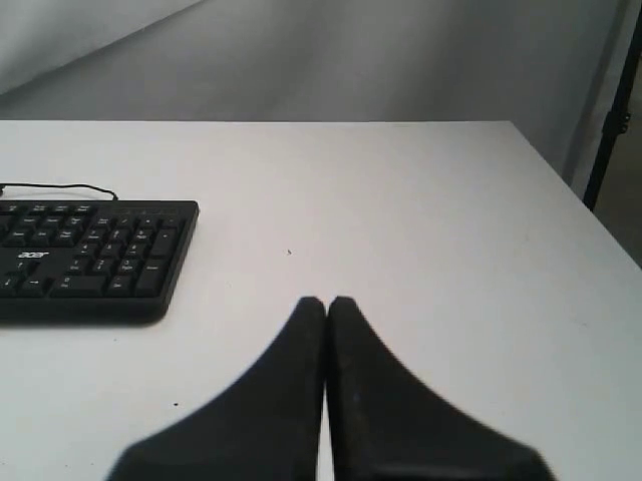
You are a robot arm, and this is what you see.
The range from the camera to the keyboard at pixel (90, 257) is 0.389 meters.
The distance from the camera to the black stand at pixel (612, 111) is 0.948 meters.
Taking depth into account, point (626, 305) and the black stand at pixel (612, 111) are 0.691 meters apart.
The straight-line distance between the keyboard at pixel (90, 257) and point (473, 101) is 0.804 meters.
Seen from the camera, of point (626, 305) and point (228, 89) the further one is point (228, 89).
